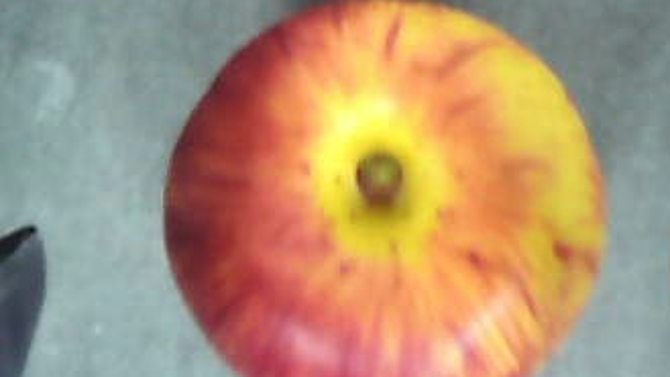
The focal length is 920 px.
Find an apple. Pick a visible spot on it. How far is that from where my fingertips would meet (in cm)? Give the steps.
Where the fingertips would meet: at (371, 251), depth ≈ 13.4 cm
Apple: at (383, 206), depth ≈ 14.5 cm
Ahead = object depth − fingertip depth = 14.5 − 13.4 = 1.1 cm
Right of the fingertips ≈ 0.2 cm
Down from the fingertips ≈ -0.5 cm
Straight-line distance = √(ahead² + right² + down²) = √(1.1² + 0.2² + (-0.5)²) = 1.2 cm
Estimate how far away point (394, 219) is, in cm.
14.4
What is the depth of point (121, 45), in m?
0.210
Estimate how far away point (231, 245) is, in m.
0.145
